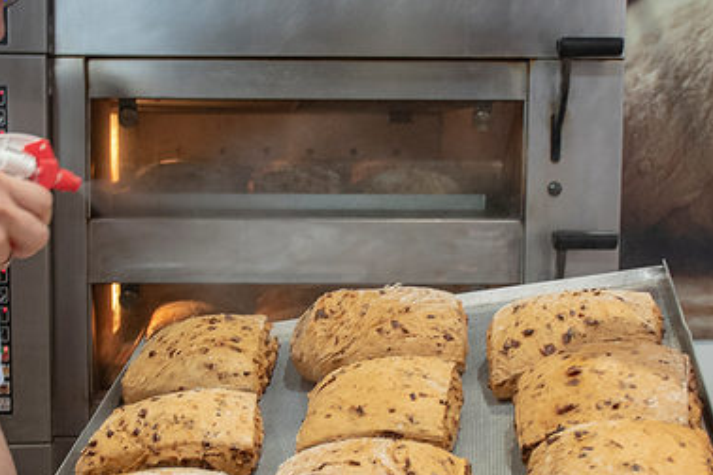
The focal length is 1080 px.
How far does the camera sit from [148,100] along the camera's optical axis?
285 centimetres

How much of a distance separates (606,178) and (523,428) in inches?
49.1

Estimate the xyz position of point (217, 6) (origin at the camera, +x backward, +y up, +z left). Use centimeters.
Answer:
(-279, 58, 35)

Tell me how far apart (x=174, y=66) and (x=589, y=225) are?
1.14m

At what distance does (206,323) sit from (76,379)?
827mm

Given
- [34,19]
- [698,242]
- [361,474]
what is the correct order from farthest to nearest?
[698,242] → [34,19] → [361,474]

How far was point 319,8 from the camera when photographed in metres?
2.79

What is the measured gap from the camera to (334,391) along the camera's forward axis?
1.83 meters

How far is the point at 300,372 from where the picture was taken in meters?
2.08

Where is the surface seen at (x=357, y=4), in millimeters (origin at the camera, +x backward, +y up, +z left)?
(-2784, 591, -3)

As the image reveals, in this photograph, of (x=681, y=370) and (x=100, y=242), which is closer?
(x=681, y=370)

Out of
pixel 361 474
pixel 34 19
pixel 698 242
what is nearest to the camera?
pixel 361 474

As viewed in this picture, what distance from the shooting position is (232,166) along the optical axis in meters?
2.86

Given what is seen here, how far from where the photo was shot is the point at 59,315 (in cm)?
280

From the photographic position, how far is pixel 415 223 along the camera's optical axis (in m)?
2.75

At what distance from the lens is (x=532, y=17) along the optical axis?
2777mm

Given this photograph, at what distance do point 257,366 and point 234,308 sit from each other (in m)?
0.87

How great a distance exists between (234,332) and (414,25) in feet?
3.53

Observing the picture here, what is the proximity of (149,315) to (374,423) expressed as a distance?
4.23 feet

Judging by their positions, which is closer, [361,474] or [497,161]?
[361,474]

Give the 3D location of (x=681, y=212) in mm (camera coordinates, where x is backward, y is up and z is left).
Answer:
(-3519, 83, -1068)

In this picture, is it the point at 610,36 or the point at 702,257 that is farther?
the point at 702,257

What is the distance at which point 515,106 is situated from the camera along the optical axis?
9.32ft
